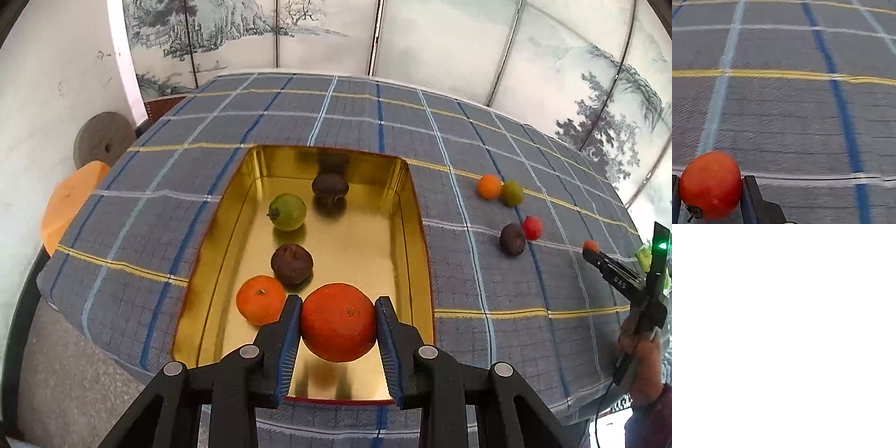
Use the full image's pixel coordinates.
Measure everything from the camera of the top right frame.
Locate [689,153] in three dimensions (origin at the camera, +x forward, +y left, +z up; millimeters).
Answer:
(156, 63, -28)

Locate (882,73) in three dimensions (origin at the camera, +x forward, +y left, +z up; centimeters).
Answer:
(24.6, -10.7, 3.9)

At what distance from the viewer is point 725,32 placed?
28.7 cm

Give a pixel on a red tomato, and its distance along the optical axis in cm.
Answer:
(710, 185), 9.5 cm

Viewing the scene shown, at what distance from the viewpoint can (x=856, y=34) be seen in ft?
1.01

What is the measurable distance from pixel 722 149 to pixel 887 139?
126mm

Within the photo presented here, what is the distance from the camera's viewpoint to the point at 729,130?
6.90 inches

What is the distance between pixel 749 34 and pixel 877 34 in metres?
0.18

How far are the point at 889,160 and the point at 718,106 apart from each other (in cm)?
13.9

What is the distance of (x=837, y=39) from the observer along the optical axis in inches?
11.42

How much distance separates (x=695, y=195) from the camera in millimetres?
93

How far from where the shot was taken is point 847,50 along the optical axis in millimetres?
272

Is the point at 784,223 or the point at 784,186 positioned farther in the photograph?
the point at 784,186

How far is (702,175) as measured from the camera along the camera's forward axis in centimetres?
9.7

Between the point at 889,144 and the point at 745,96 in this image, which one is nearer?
the point at 889,144

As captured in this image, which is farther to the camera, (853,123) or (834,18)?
(834,18)

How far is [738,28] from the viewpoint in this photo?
11.70 inches

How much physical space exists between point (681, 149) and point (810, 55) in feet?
0.54
